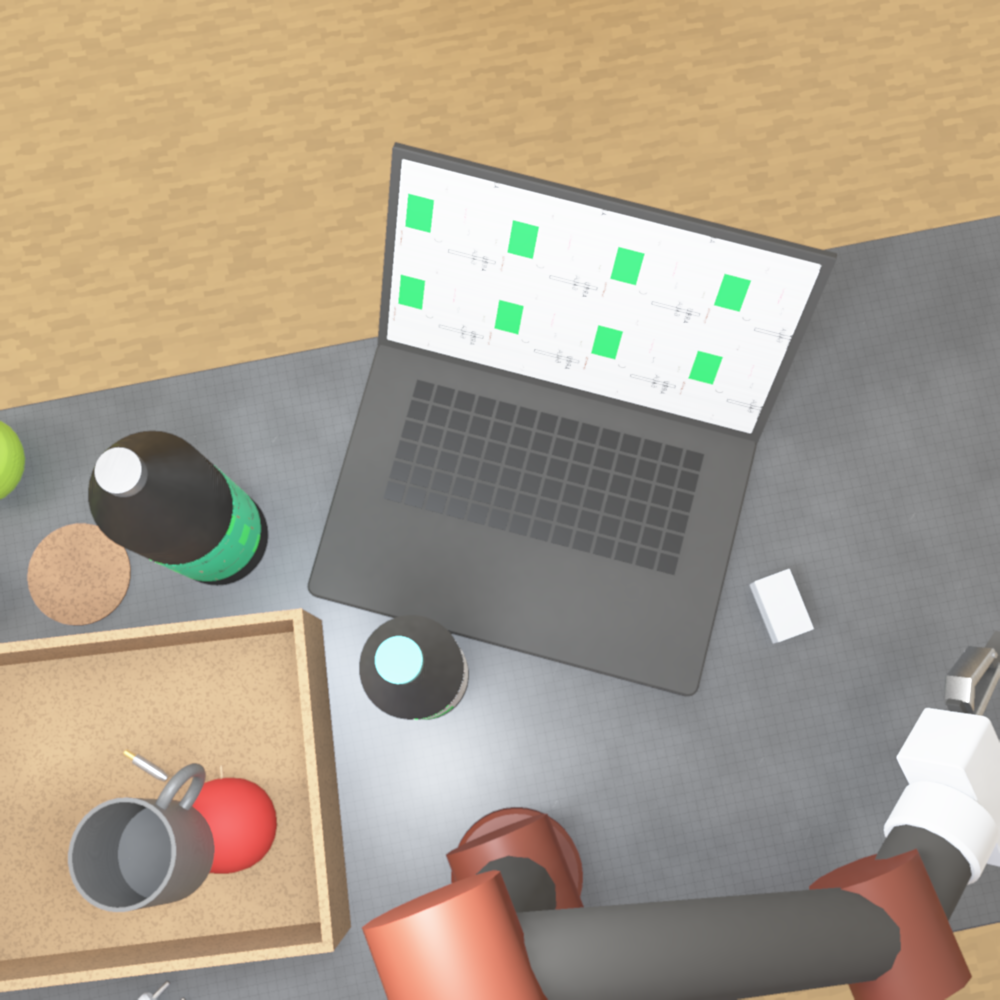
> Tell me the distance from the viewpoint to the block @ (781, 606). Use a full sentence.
Looking through the camera, the block @ (781, 606) is about 44.6 inches away.
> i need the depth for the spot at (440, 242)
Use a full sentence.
The camera's distance to the spot at (440, 242) comes out to 42.4 inches.
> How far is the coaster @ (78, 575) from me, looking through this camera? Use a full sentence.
From the viewpoint of this photo, the coaster @ (78, 575) is 45.6 inches away.
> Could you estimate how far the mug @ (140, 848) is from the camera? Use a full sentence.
Seen from the camera, the mug @ (140, 848) lies at a depth of 41.0 inches.
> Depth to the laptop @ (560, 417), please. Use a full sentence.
The scene depth at the laptop @ (560, 417) is 46.2 inches.
